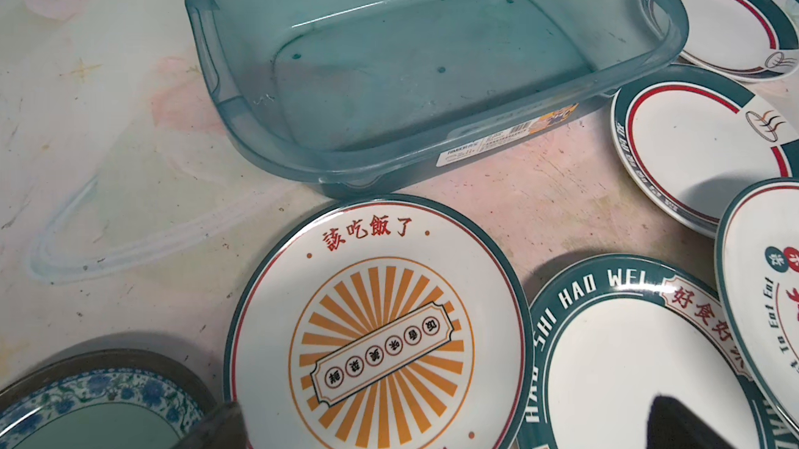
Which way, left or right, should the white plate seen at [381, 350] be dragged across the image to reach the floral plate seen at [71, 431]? left
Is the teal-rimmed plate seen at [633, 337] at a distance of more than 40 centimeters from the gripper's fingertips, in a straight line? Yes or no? no
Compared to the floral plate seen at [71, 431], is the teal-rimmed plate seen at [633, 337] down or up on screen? up
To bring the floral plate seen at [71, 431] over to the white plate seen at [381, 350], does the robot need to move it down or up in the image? up
